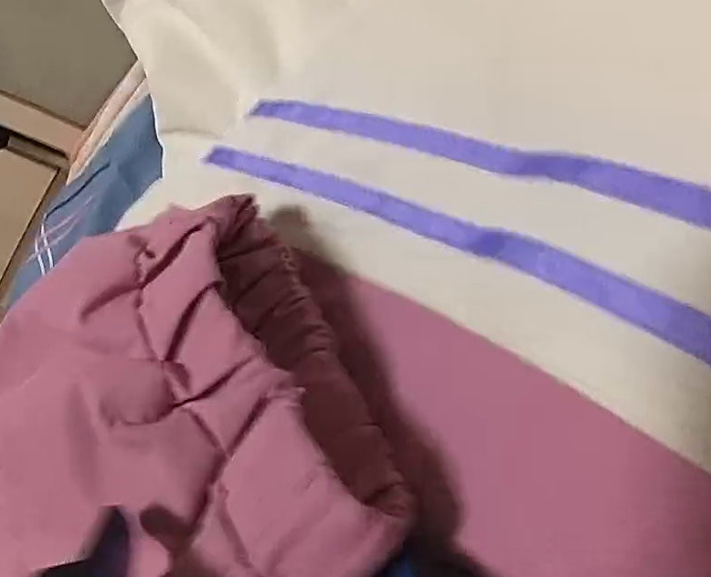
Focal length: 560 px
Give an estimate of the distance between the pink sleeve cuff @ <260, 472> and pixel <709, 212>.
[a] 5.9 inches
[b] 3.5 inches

b

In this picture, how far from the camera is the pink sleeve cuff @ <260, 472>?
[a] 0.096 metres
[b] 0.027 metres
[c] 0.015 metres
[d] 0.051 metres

a

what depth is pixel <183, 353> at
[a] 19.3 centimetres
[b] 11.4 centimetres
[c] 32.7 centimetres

b

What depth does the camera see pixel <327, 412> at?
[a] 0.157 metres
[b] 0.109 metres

b

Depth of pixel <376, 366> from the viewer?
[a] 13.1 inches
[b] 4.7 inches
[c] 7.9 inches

b

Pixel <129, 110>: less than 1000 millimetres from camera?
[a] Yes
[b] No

a

